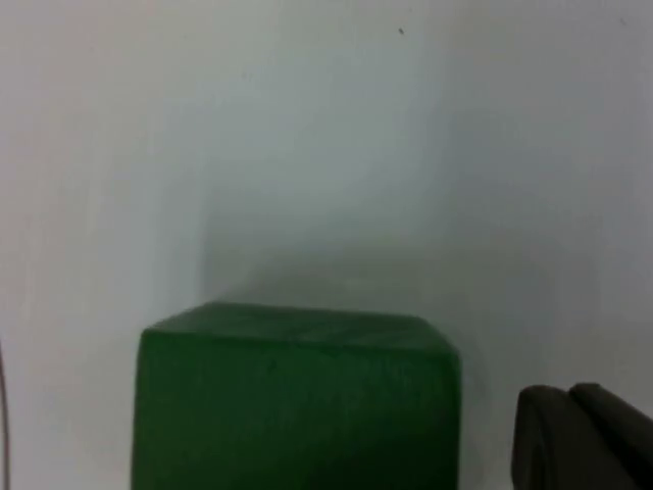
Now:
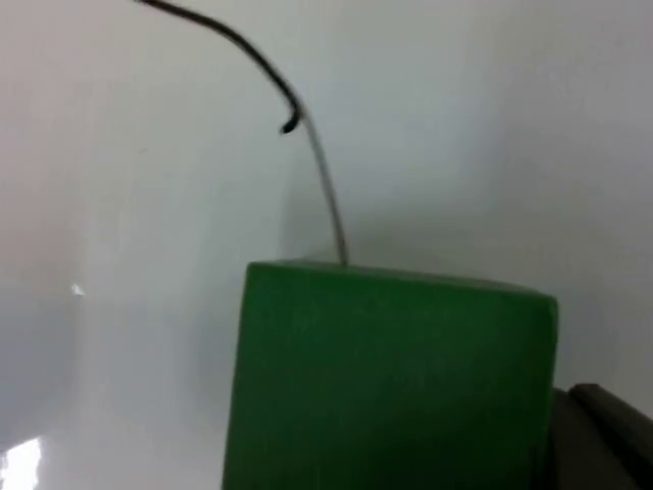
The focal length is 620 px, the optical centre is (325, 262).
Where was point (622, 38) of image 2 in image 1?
[256, 79]
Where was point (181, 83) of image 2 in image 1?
out of view
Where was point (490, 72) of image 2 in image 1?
[136, 116]
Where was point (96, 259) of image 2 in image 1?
out of view
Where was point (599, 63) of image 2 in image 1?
[236, 104]
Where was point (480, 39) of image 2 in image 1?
[124, 83]
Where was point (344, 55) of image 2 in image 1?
out of view
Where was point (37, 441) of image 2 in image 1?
out of view
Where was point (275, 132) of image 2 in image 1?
out of view
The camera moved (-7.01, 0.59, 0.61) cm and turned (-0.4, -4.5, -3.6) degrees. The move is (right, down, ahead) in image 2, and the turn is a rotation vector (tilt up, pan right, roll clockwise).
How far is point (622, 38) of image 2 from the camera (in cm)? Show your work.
Same point in image 1: (256, 79)
Lens distortion: small
With the camera's turn undone = (256, 79) rotated by (0.4, 4.5, 3.6) degrees = (317, 73)
Shift in x = 317 − 622 = -305 px
Pixels from centre = 317 − 325 = -8 px
Depth = (focal length × move right − pixels from centre × move ahead) / shift = (620 × (-7.01) − (-8) × 0.61) / (-305) = (-4346.2 − (-4.88)) / (-305) = -4341.32 / (-305) = 14.2 cm
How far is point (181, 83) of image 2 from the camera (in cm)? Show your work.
Same point in image 1: out of view, so can't triangulate
Depth by eye ≈ 15.8 cm
